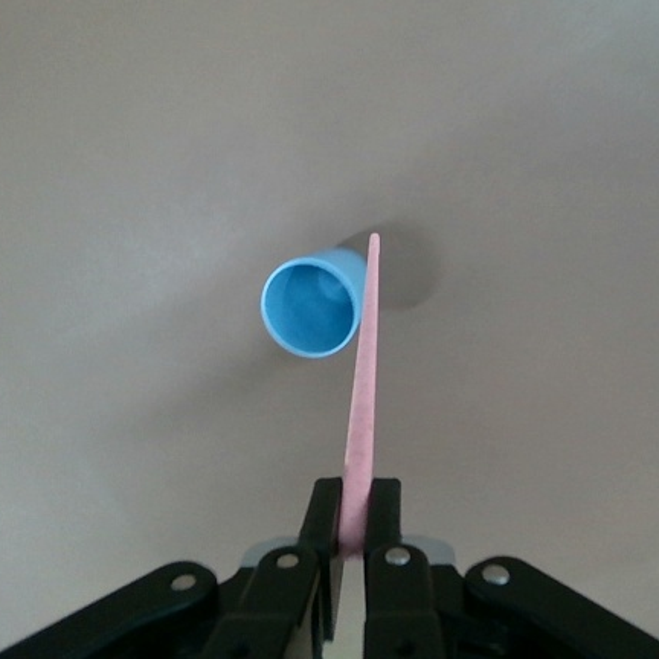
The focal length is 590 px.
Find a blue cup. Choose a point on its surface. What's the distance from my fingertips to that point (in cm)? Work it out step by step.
Where the fingertips would meet: pixel (356, 510), depth: about 16.4 cm
Blue cup: pixel (311, 299), depth: about 54.8 cm
Forward = object depth - fingertip depth = 54.8 - 16.4 = 38.4 cm
Right of the fingertips: about -6.7 cm
Down from the fingertips: about -5.6 cm
Straight-line distance = sqrt(forward^2 + right^2 + down^2) = sqrt(38.4^2 + (-6.7)^2 + (-5.6)^2) = 39.4 cm
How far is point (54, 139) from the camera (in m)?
0.57
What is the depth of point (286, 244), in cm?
55.9
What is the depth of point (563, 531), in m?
0.59
